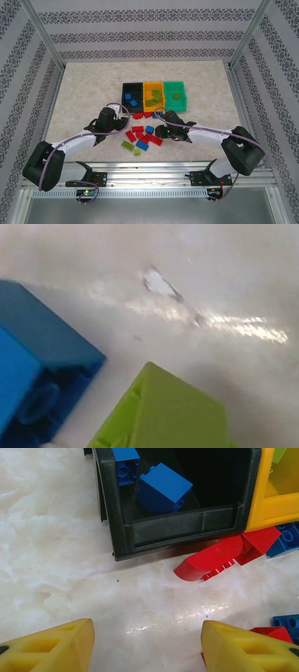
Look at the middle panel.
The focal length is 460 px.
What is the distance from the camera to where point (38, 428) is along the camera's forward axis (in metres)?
0.123

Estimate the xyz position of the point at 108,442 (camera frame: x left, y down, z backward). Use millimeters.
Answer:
(9, 23, -98)

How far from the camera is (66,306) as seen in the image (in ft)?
0.431

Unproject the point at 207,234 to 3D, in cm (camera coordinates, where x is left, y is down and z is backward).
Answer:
(-1.4, -2.6, -11.6)

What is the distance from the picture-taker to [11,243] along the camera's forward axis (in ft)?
0.454

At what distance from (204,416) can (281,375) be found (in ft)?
0.087

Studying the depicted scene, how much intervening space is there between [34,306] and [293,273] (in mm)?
68

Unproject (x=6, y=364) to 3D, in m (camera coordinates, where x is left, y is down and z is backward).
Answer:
(0.032, 0.006, -0.101)

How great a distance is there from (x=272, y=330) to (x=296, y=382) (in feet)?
0.043

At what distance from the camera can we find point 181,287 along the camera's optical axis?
11.9 cm

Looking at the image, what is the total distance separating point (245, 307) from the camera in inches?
4.45

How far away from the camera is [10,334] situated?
101 millimetres

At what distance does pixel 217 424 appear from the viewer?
0.306 ft

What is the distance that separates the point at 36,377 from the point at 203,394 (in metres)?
0.036

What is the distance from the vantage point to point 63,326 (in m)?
0.127

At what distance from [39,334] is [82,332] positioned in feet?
0.067

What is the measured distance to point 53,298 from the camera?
0.436ft
